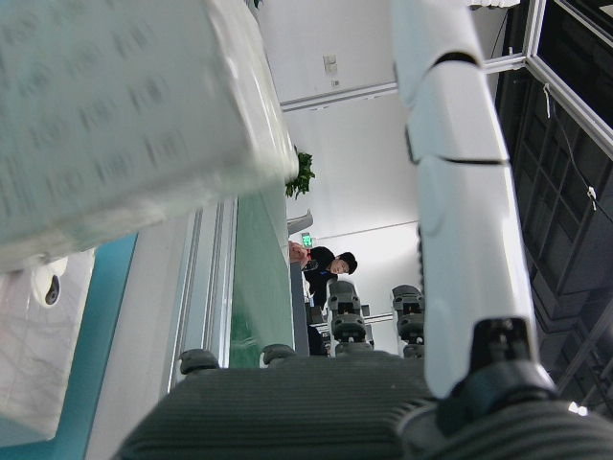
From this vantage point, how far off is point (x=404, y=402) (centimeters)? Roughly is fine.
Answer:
Roughly 8 centimeters.
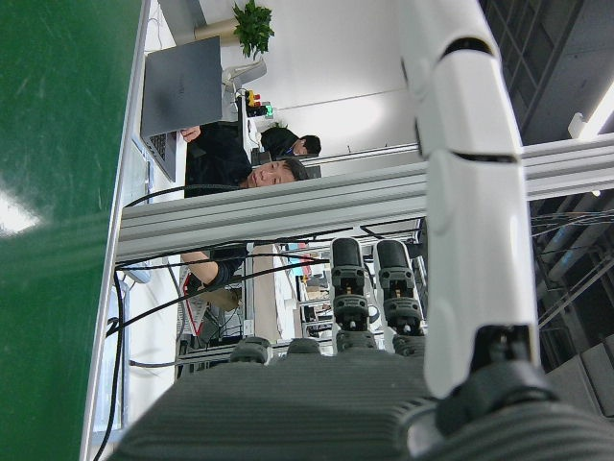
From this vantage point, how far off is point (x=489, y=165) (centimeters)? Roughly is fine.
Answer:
Roughly 7 centimeters.
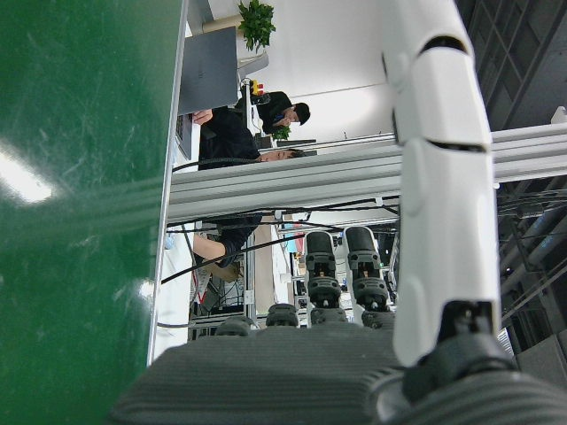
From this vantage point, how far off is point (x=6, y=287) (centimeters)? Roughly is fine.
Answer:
Roughly 17 centimeters.
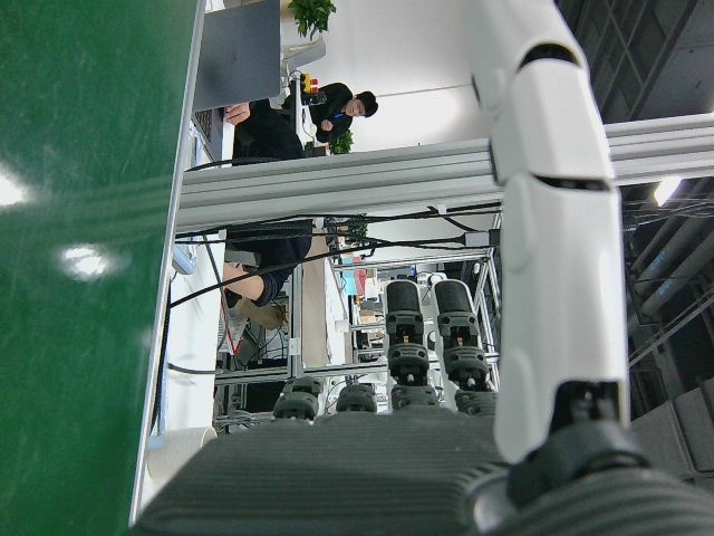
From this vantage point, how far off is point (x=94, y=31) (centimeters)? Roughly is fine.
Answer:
Roughly 28 centimeters.
